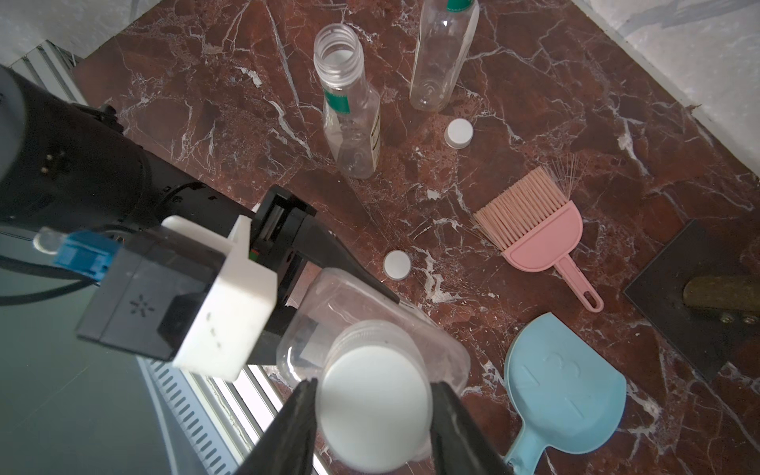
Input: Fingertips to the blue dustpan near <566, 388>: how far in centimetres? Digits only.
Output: 39.1
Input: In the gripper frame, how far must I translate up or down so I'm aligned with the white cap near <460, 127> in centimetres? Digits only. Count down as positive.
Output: -5.0
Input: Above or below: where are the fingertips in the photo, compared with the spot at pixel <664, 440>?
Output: Above
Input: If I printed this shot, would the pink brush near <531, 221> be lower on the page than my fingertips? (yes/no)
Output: No
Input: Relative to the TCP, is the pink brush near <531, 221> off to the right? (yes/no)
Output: Yes
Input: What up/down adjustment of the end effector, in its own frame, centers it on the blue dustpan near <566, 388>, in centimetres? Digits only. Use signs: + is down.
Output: 23.6
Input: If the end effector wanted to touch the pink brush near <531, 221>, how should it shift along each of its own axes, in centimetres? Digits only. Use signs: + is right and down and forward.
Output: (22.5, 6.0, 29.0)
